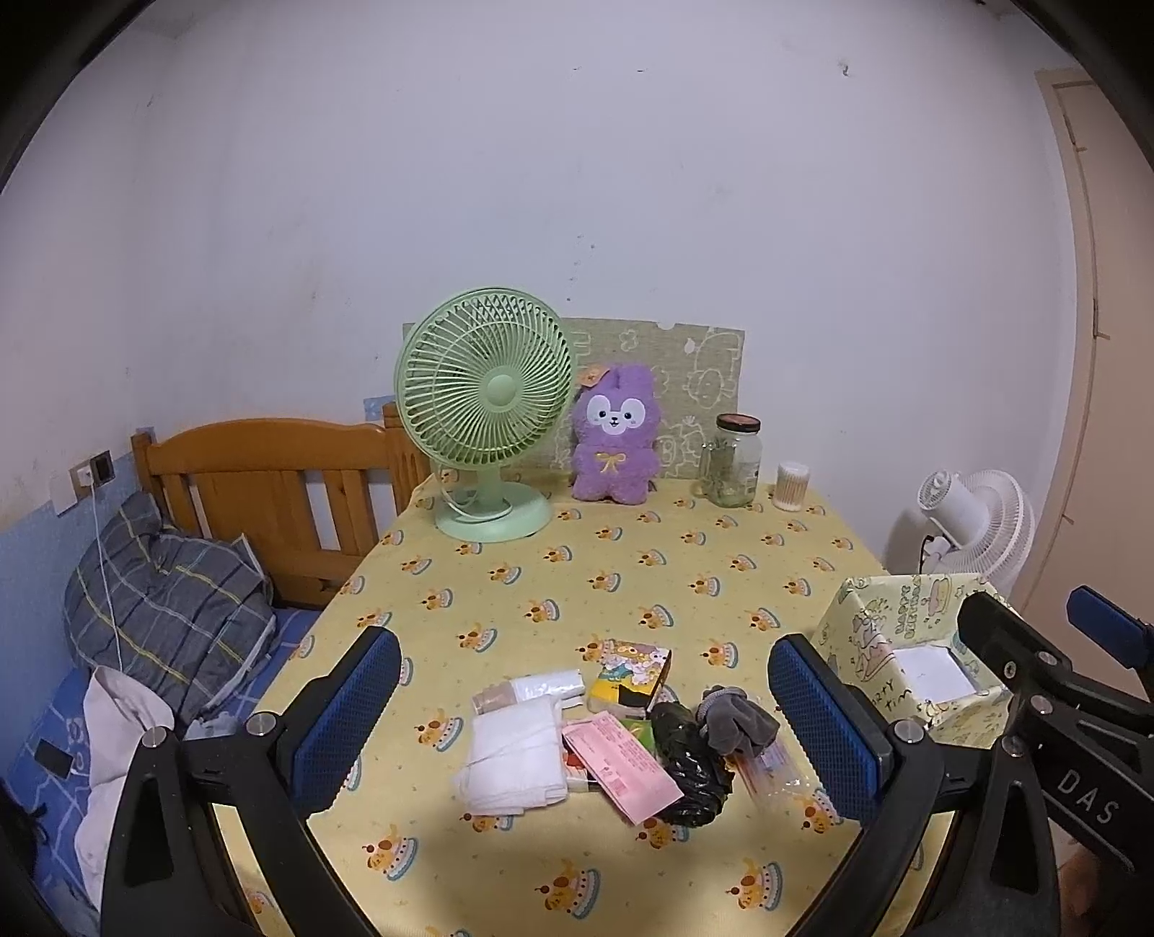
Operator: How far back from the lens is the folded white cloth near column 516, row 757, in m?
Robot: 0.253m
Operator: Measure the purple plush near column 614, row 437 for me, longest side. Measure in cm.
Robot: 22.7cm
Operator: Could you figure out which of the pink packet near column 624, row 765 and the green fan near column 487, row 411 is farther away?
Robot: the green fan
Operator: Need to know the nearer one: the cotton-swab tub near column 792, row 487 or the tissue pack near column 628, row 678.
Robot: the tissue pack
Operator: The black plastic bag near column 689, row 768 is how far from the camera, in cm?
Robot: 24.8cm
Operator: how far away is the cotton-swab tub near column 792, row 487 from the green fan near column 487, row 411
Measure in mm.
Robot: 500mm
